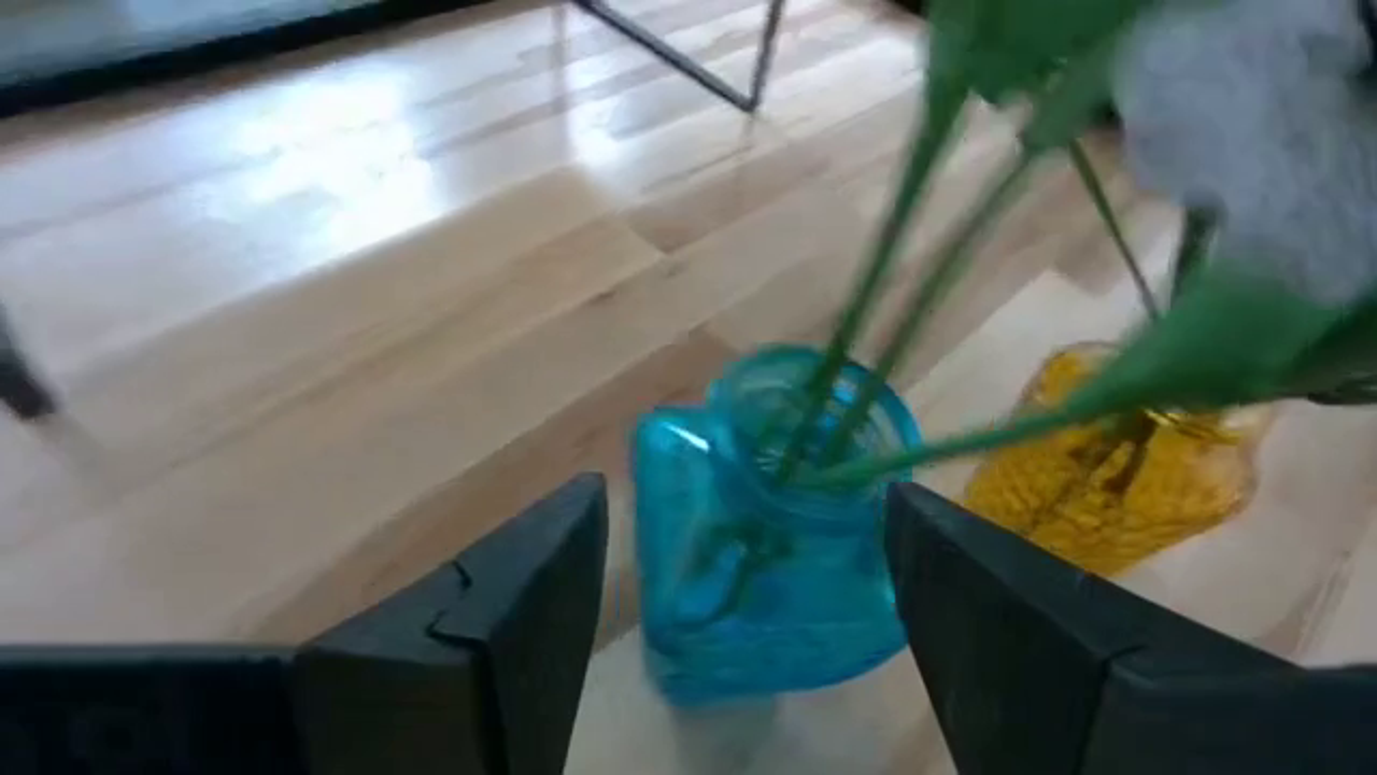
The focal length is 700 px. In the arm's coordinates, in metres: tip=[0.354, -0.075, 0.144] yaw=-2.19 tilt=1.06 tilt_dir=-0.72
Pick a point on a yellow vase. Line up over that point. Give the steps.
Yellow vase: at (1119, 461)
Where the gripper would land: (676, 676)
Offset right in the image ~ 0.146 m
Offset up in the image ~ 0.074 m
Image right, in the arm's axes = (cos(yaw), sin(yaw)) = (cos(-2.19), sin(-2.19)) = (-0.580, -0.814)
Image up, in the arm's axes = (-sin(yaw), cos(yaw)) = (0.814, -0.580)
Move = offset right * image right + offset up * image up = 0.146 * (-0.580, -0.814) + 0.074 * (0.814, -0.580) = (-0.024, -0.162) m
Target = tip + move = (0.354, -0.075) + (-0.024, -0.162) = (0.330, -0.237) m
Length of the move = sqrt((-0.024)**2 + (-0.162)**2) = 0.164 m
Lined up before the move (within 0.02 m)? 0.164 >= 0.02, so no
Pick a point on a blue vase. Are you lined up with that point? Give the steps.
Blue vase: at (773, 541)
Where the gripper would land: (676, 676)
Offset right in the image ~ 0.014 m
Offset up in the image ~ 0.018 m
Image right, in the arm's axes = (cos(yaw), sin(yaw)) = (cos(-2.19), sin(-2.19)) = (-0.580, -0.814)
Image up, in the arm's axes = (-sin(yaw), cos(yaw)) = (0.814, -0.580)
Move = offset right * image right + offset up * image up = 0.014 * (-0.580, -0.814) + 0.018 * (0.814, -0.580) = (0.007, -0.022) m
Target = tip + move = (0.354, -0.075) + (0.007, -0.022) = (0.361, -0.097) m
Length of the move = sqrt(0.007**2 + (-0.022)**2) = 0.023 m
Lined up (within 0.02 m)? 0.023 >= 0.02, so no
